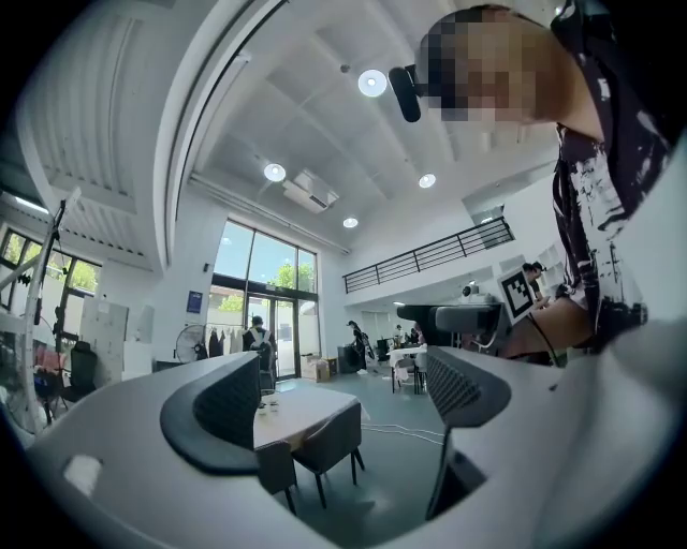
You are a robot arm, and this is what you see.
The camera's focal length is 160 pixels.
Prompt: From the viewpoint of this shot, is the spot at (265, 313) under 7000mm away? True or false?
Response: true

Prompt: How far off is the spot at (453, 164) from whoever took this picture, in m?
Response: 4.650m

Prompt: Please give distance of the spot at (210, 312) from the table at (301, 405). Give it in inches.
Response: 137.2in

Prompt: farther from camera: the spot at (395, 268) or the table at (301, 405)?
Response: the spot at (395, 268)

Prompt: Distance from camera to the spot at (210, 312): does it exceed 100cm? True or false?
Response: true

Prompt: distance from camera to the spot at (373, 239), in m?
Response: 6.472m

